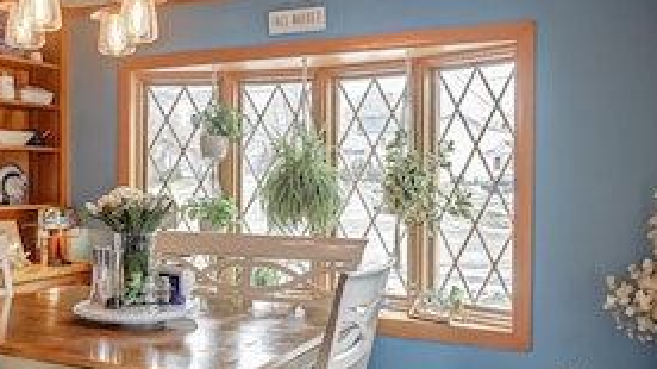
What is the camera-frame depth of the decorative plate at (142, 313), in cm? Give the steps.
Edge pixels: (72, 313), (194, 316)
True size across the line of sight ~ 37.0 cm
Size in the image = sqrt((194 - 72)**2 + (316 - 313)**2) = 122 px
Focal length ~ 790 px
Distance from the camera = focal length * true size / size in the image = 790 * 37.0 / 122 = 239.6 cm
